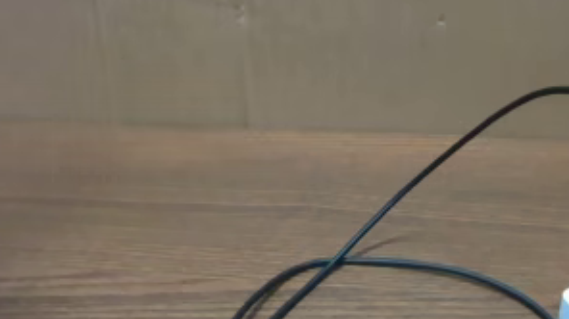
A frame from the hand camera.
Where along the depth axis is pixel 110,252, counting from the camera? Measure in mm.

466 millimeters.

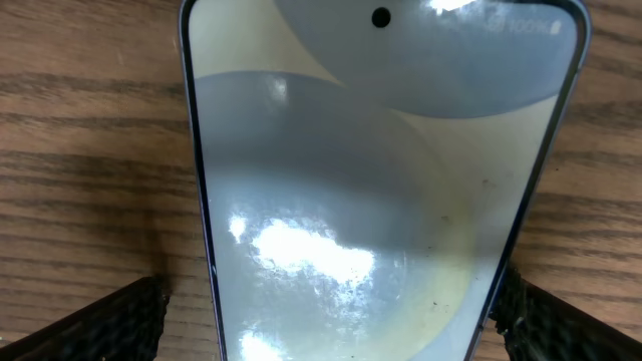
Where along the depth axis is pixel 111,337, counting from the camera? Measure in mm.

65 millimeters.

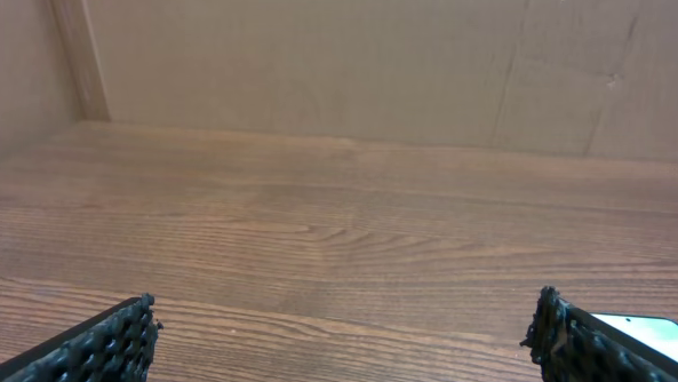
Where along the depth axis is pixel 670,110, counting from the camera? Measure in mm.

549 millimeters.

